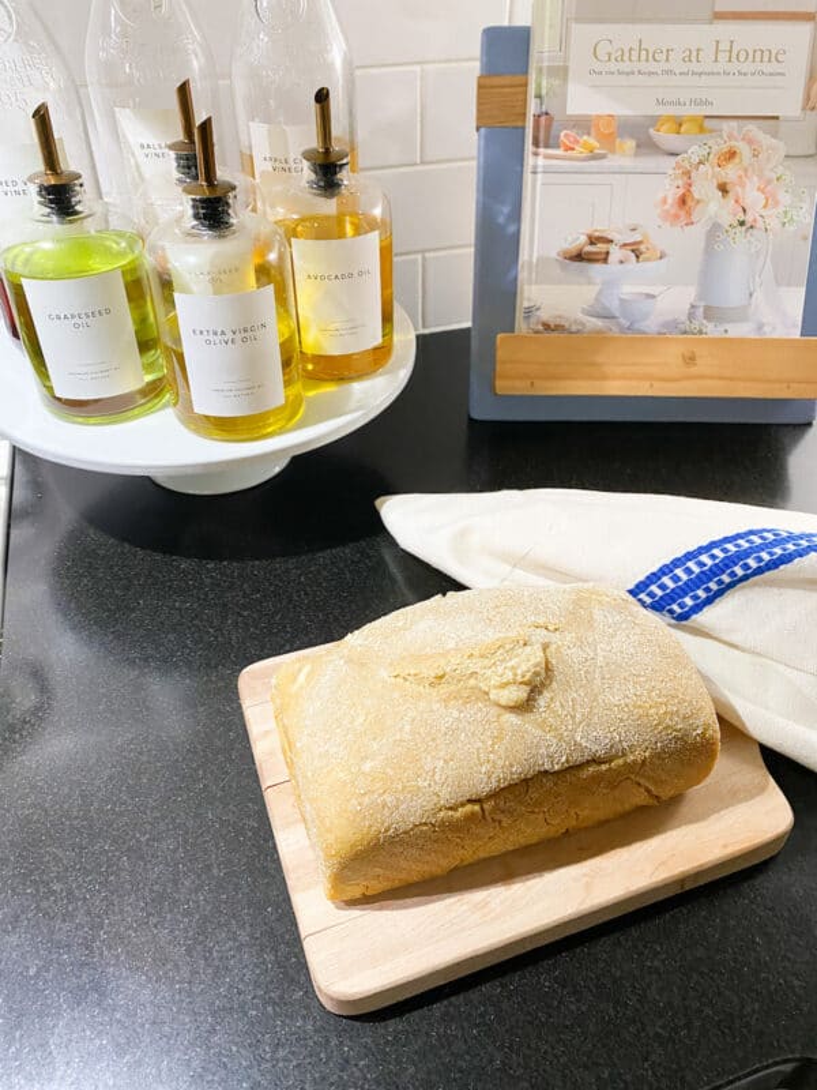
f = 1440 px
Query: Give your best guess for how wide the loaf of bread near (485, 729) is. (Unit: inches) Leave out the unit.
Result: 4.9
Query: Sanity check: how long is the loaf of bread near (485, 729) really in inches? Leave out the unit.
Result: 7.9
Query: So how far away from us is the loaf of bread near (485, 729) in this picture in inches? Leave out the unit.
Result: 27.0
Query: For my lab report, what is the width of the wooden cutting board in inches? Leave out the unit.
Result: 9.5
